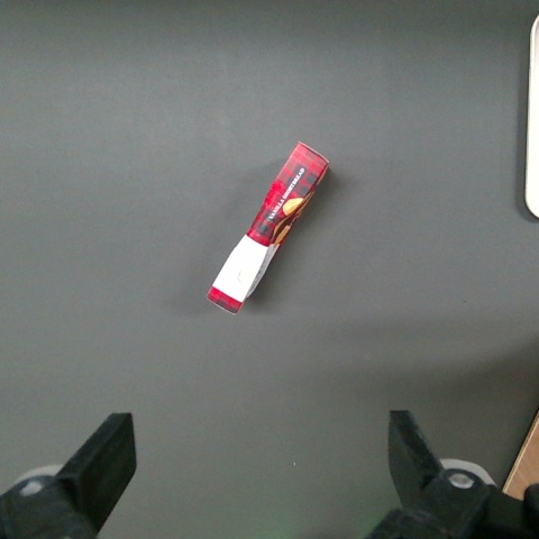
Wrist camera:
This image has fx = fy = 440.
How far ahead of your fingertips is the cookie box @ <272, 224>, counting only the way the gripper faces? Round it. ~0.34 meters
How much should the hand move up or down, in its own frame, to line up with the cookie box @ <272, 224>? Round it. 0.05 meters up
